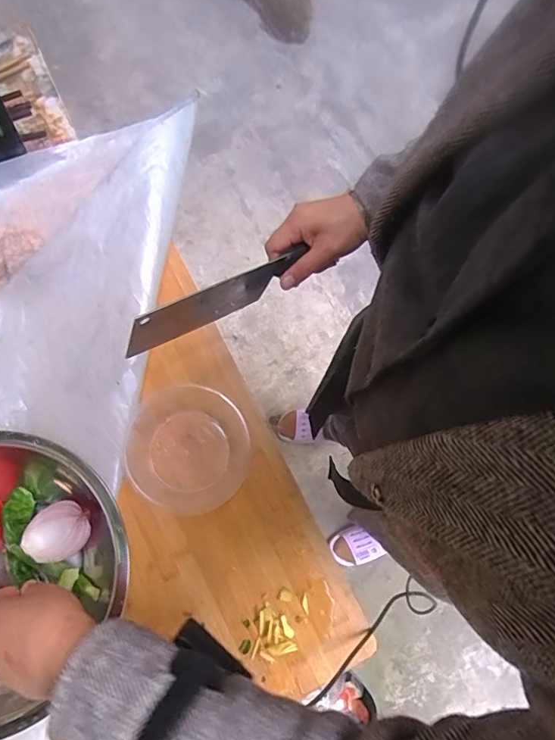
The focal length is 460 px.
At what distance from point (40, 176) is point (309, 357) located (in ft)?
3.292

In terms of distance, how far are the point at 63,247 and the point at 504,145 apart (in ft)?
1.705

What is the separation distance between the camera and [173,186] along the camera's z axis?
596 millimetres

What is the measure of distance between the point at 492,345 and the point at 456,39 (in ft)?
7.202

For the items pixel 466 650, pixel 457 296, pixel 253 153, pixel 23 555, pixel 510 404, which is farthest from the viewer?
pixel 253 153

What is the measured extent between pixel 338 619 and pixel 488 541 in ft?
1.362

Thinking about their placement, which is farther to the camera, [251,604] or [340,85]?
[340,85]

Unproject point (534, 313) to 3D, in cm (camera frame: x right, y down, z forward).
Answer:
(10.1, -2.2, 18.9)

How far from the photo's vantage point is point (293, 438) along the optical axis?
4.636 feet

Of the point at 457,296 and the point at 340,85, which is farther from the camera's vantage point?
the point at 340,85

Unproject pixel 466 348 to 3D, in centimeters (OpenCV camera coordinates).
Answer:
(8.6, -0.9, 21.8)

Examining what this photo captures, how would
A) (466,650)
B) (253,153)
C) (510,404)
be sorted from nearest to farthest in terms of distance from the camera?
1. (510,404)
2. (466,650)
3. (253,153)

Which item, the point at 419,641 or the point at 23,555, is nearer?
the point at 23,555

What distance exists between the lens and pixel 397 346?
0.264m

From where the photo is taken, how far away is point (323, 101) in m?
1.834

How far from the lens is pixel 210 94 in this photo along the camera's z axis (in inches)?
71.70

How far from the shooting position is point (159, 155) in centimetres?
58.7

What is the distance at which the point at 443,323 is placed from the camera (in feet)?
0.722

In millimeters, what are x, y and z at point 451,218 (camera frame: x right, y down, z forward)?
(87, -76, 242)

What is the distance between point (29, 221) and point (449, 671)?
1498 mm

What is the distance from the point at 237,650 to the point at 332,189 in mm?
1586

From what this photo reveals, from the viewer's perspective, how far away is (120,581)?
17.65 inches

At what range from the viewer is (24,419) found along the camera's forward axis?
54.9 centimetres
